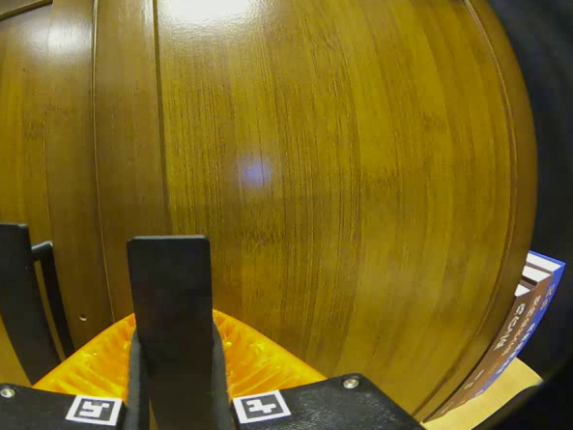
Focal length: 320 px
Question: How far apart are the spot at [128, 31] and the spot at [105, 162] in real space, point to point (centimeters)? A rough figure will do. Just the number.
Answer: 8

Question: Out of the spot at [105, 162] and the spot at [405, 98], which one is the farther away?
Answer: spot at [405, 98]

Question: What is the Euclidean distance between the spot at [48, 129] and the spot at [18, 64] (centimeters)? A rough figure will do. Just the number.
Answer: 6

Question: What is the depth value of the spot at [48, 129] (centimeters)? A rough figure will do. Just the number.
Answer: 13

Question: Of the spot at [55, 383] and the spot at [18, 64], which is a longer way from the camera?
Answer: spot at [18, 64]

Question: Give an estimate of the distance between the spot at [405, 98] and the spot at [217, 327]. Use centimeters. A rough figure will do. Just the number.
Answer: 17

